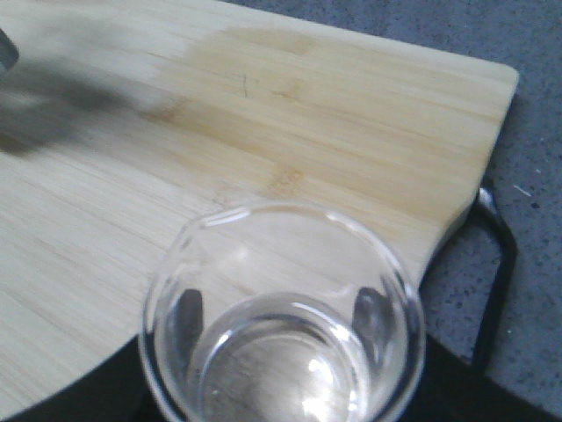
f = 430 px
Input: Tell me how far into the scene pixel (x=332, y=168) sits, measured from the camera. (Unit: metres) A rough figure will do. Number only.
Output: 0.19
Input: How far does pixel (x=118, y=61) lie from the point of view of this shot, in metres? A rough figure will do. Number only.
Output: 0.25
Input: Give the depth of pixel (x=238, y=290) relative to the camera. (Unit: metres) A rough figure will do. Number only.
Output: 0.12
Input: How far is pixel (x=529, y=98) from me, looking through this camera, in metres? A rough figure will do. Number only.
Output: 0.24
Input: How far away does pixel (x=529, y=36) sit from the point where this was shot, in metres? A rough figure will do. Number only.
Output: 0.28
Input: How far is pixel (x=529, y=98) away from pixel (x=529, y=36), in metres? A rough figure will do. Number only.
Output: 0.07
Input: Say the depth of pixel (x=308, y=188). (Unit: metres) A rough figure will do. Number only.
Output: 0.18
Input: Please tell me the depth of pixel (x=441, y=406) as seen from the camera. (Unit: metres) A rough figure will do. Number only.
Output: 0.06
